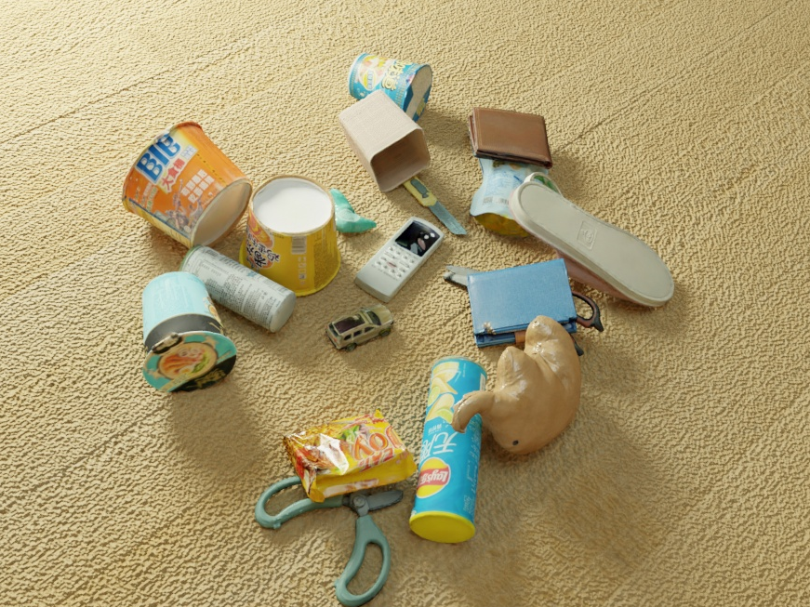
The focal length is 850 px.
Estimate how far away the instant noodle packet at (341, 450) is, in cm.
96.9
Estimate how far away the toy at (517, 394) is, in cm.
99.9
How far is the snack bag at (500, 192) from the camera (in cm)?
127.4
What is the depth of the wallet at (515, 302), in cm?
111.5
